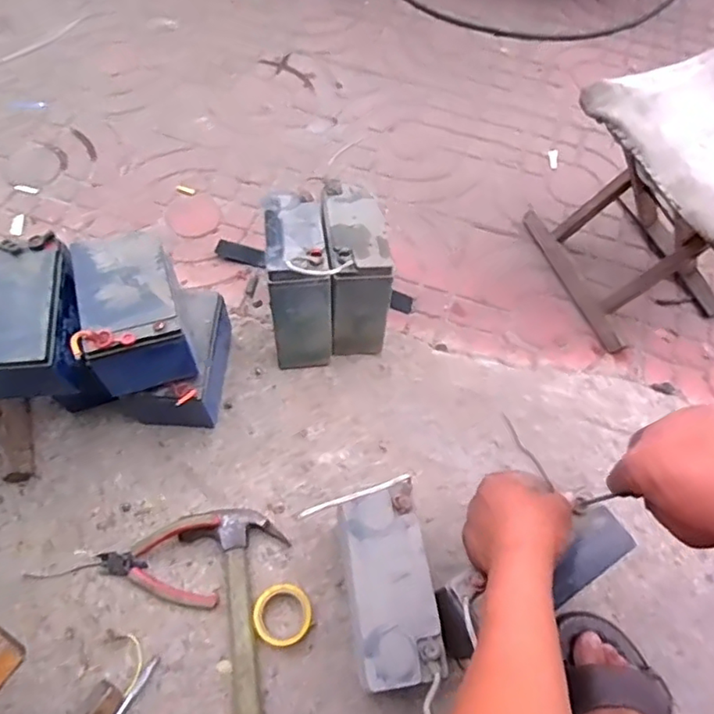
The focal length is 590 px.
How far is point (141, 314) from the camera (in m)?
0.600
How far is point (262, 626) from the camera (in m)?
0.642
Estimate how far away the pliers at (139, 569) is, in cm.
67.0
